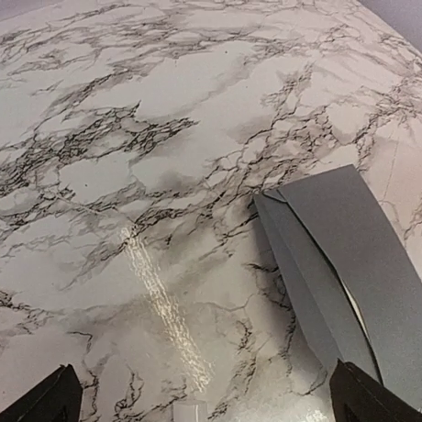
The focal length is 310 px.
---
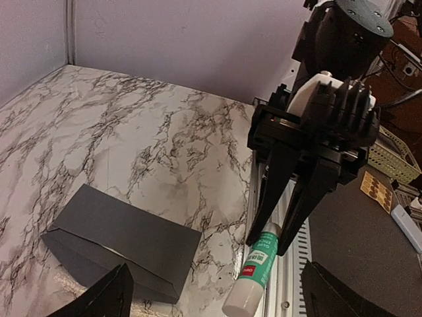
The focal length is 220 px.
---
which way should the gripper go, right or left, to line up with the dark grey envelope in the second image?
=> left
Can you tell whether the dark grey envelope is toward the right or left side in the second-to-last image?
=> right
